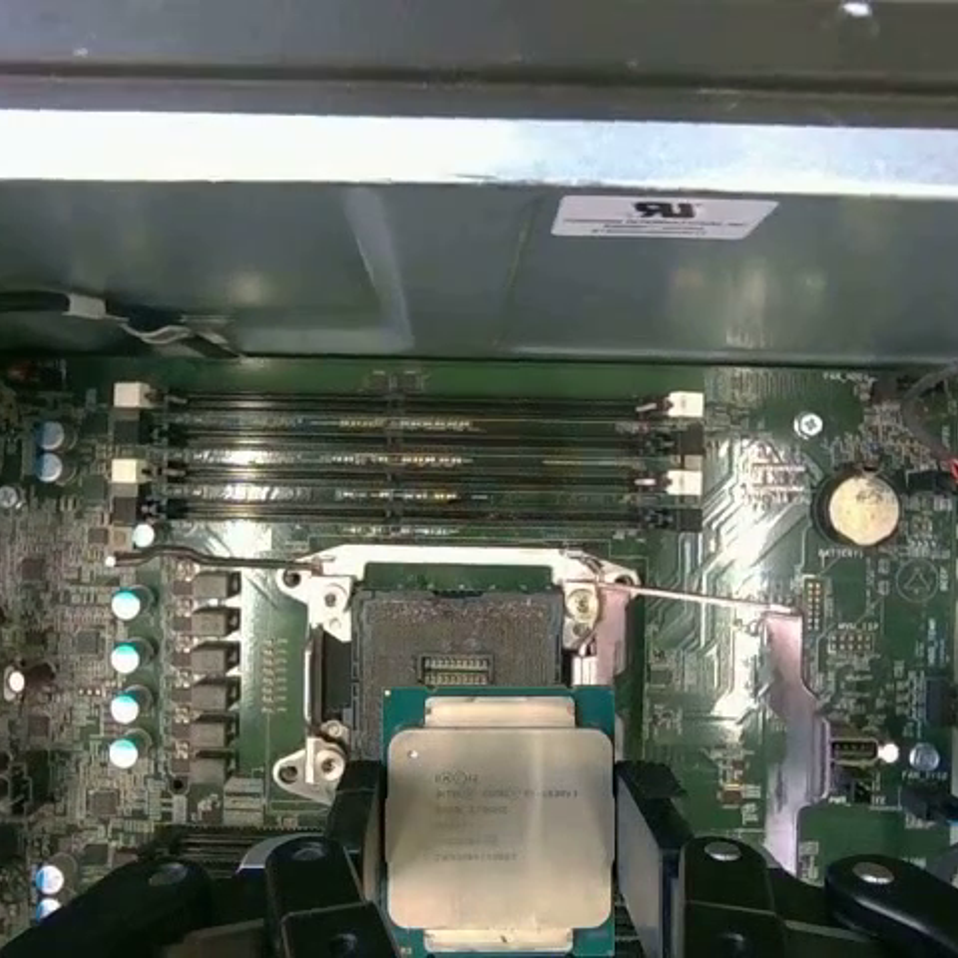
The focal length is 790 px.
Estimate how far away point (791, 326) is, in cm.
18.2
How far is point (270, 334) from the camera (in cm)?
20.9
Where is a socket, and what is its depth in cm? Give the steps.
Location: (456, 643)
Edge pixels: (351, 672), (561, 670)
Size in pixels = sqrt((561 - 351)^2 + (672 - 670)^2) = 210 px
Actual size ≈ 5.9 cm
Distance = focal length * actual size / size in pixels = 790 * 5.9 / 210 = 22.2 cm
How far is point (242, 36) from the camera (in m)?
0.076
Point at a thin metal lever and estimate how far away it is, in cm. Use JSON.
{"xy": [715, 593], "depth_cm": 22.7}
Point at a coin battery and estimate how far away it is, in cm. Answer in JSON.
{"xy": [861, 505], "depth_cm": 22.1}
